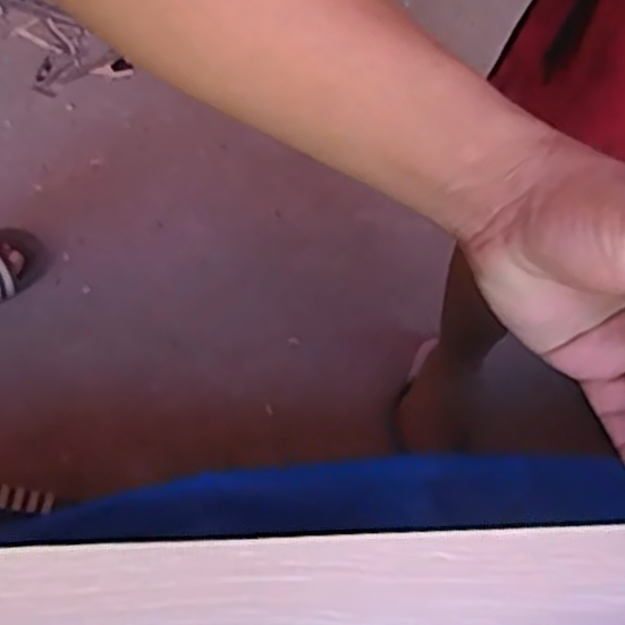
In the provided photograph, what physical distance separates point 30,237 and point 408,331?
54.9 centimetres

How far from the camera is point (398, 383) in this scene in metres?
1.107

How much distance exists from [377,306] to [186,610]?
83.8 cm

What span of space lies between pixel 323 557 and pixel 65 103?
1117mm

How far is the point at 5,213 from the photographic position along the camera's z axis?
1.191 meters

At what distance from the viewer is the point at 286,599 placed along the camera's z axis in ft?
1.022

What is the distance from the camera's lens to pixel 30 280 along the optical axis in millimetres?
1144

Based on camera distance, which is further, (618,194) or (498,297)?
(498,297)

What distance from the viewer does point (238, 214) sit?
1.197 metres

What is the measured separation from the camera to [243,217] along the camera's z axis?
1.194m

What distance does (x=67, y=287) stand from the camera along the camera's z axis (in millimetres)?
1158

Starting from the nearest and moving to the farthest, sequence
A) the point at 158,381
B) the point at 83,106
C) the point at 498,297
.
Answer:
the point at 498,297
the point at 158,381
the point at 83,106

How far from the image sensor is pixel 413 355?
1109mm

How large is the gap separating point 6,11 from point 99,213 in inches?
16.76

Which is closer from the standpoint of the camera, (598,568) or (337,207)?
(598,568)

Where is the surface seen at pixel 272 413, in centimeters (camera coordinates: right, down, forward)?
(-5.3, 12.7, 110.6)

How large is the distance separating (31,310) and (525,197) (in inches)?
37.37

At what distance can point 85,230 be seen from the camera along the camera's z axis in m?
1.193

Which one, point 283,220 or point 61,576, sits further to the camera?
point 283,220

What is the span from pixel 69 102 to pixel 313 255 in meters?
0.476

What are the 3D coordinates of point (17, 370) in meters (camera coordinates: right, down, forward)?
(-0.390, 0.075, 1.101)

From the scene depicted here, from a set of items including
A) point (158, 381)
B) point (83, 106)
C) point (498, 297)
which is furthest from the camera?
point (83, 106)

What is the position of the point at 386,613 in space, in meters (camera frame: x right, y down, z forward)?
(0.025, 0.104, 0.312)
